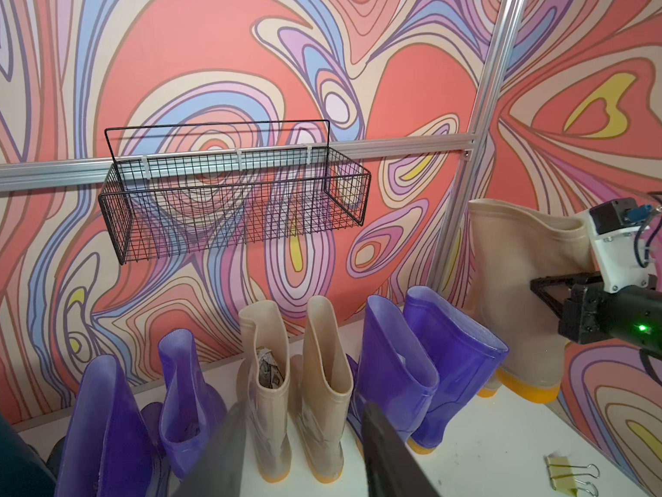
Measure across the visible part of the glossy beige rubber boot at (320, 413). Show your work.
Physical size ≈ 29.9 cm
Edges: (318, 480), (324, 297)
Apparent size = √((324 − 318)² + (480 − 297)²) = 183 px
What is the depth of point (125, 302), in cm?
58.1
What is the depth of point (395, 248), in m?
0.819
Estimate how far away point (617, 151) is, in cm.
49.7
